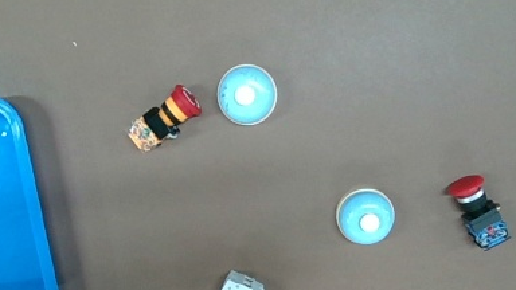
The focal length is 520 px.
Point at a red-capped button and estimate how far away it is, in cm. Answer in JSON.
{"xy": [465, 185], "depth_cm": 56.0}
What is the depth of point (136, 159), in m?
0.585
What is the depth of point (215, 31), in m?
0.554
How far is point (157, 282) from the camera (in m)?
0.616
